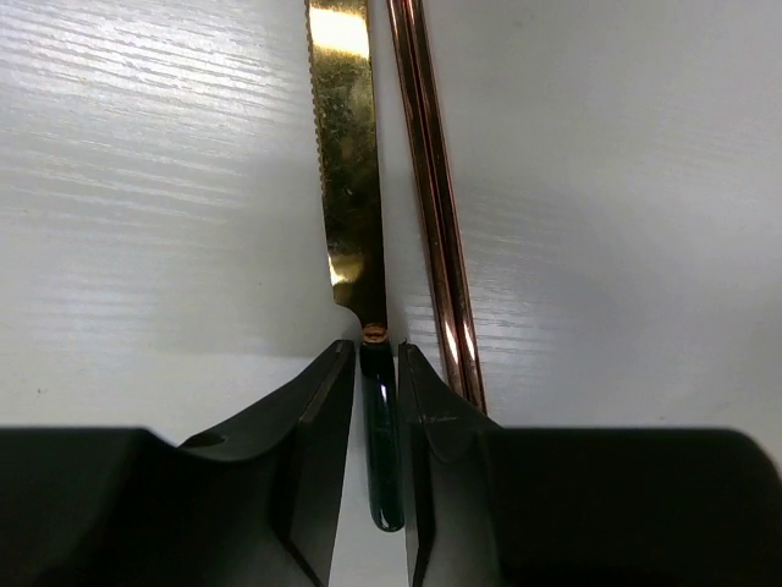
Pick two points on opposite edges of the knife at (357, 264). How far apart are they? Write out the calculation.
Physical size ≈ 1.5 cm
Edge pixels: (329, 267), (383, 263)
Size in the image = √((383 - 329)² + (267 - 263)²) = 54 px
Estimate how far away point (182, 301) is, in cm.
13.7
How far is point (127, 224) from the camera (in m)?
0.126
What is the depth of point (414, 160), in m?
0.127
